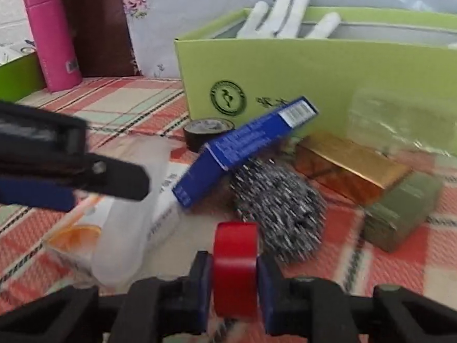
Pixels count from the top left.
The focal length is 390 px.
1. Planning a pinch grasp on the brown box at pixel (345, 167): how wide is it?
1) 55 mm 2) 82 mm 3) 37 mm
3
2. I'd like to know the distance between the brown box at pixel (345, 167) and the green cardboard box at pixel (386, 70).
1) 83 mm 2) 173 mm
1
